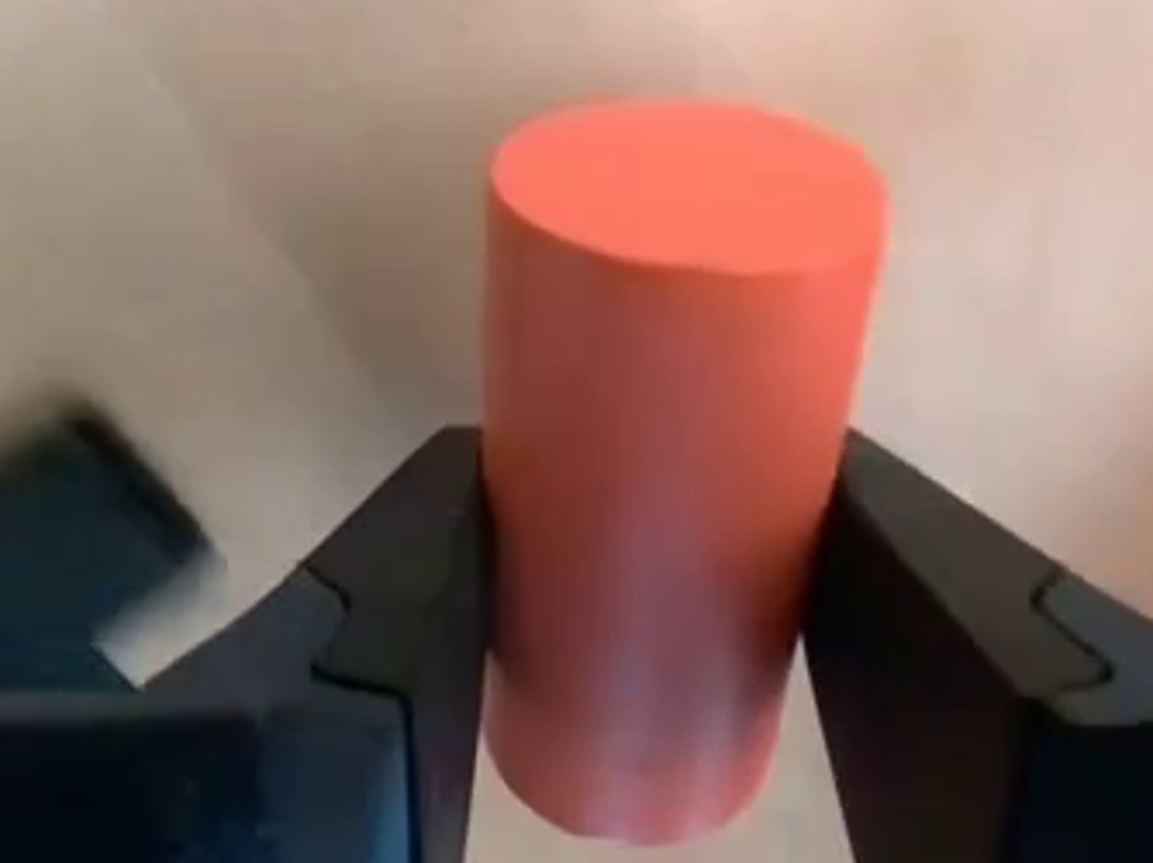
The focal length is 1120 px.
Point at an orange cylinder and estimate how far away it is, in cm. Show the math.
Position in the image: (681, 212)
Endpoints: (485, 461), (833, 482)
Size in the image = sqrt((833 - 485)^2 + (482 - 461)^2) = 349 px
True size: about 2.6 cm
Depth = focal length * true size / size in the image = 1120 * 2.6 / 349 = 8.3 cm
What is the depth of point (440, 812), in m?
0.077
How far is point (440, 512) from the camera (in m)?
0.084
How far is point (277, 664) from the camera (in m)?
0.062
